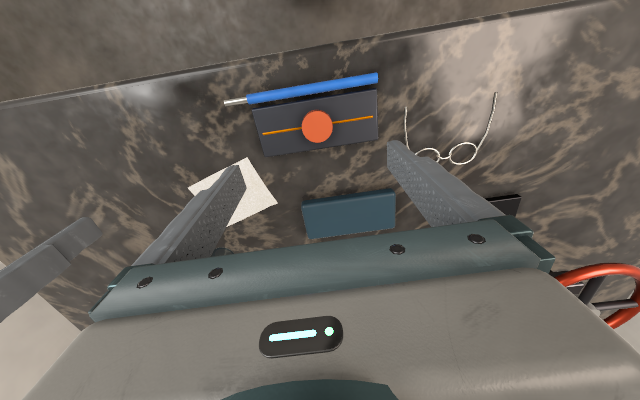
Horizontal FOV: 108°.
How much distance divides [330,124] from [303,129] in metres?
0.048

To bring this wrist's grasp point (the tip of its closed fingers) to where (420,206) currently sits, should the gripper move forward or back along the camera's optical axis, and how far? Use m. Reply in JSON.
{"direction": "back", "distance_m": 0.063}

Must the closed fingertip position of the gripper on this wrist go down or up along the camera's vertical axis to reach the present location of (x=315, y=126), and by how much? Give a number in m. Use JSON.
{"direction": "up", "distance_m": 0.097}

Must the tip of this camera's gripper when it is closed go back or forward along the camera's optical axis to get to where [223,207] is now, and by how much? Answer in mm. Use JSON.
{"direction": "back", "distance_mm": 43}

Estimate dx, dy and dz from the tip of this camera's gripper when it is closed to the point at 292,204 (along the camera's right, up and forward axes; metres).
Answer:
(-0.055, -0.040, 0.306)

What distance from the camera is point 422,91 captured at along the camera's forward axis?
1.329ft

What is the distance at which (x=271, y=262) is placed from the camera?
7.6cm

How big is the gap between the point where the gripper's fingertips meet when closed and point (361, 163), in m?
0.281

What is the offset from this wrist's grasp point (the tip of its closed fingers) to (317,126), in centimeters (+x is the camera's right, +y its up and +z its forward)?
(0.1, 9.7, 19.6)

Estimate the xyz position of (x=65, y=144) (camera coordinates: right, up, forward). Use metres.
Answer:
(-0.476, 0.104, 0.434)

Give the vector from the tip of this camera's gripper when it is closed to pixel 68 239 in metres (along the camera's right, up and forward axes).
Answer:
(-0.230, -0.067, 0.011)

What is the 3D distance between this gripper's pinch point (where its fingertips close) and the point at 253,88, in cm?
27.0

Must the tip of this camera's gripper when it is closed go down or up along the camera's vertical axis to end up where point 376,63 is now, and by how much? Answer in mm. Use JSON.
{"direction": "up", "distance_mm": 195}

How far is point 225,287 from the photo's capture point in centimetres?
6.9

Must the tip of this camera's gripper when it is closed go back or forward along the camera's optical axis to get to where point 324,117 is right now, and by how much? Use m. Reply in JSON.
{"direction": "forward", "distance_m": 0.189}

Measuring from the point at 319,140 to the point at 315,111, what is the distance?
0.162 ft

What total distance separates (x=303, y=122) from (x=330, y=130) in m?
0.049

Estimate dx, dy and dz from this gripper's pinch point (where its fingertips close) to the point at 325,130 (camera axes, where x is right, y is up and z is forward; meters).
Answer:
(0.015, 0.091, 0.200)

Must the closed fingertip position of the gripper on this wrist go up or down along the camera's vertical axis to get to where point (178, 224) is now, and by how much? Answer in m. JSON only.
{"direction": "down", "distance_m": 0.044}

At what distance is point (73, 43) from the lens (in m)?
0.959
